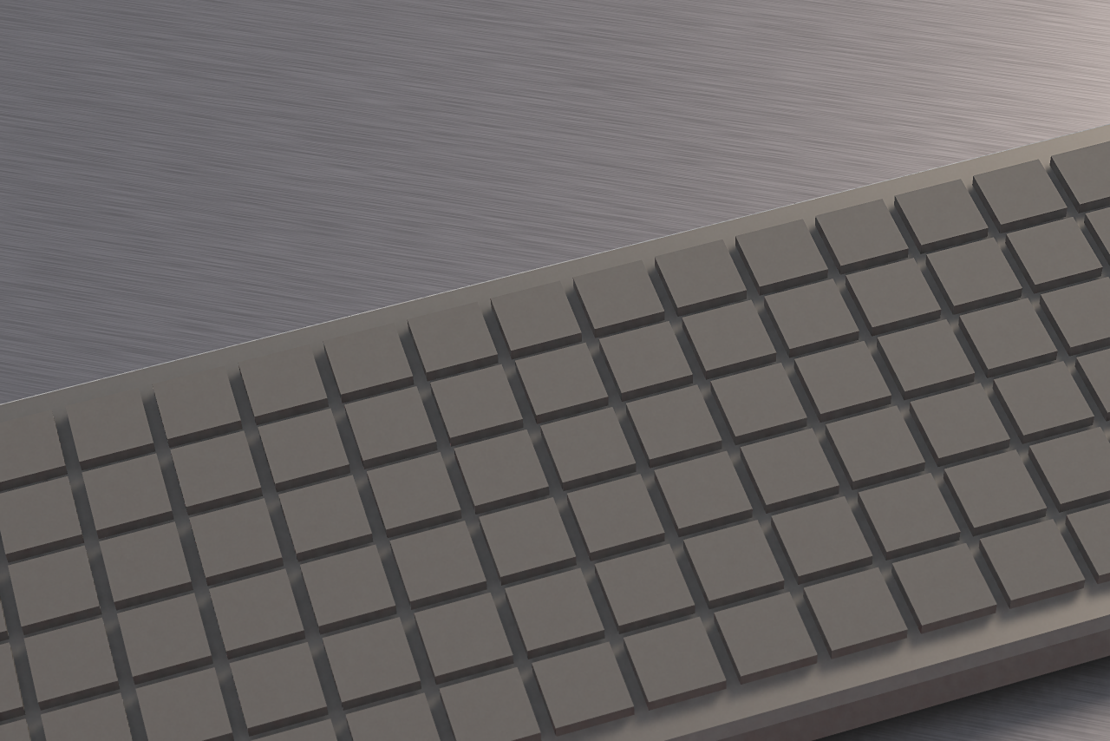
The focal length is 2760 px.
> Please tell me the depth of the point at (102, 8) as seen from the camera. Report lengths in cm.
69.9
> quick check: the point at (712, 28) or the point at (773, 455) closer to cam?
point at (773, 455)
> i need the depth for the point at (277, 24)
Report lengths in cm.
69.2
